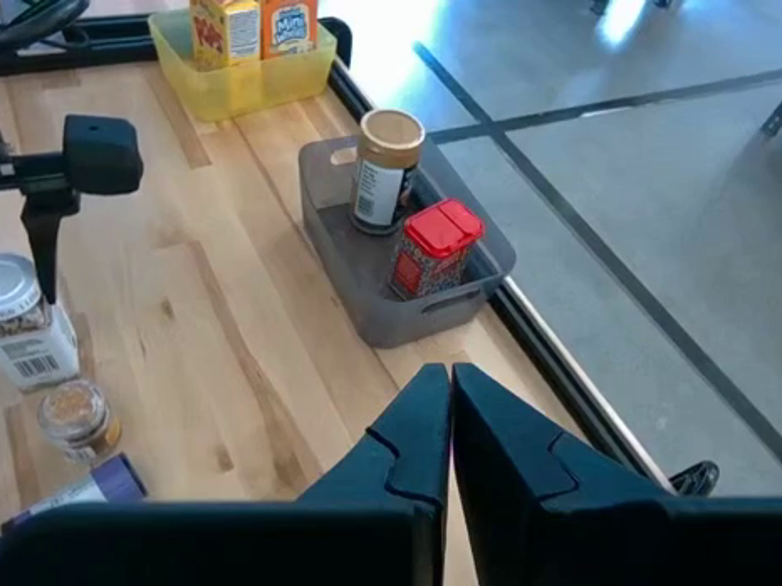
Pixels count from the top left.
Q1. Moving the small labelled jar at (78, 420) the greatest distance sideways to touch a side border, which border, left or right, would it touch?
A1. Right.

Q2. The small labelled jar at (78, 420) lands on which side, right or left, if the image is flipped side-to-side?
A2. Right.

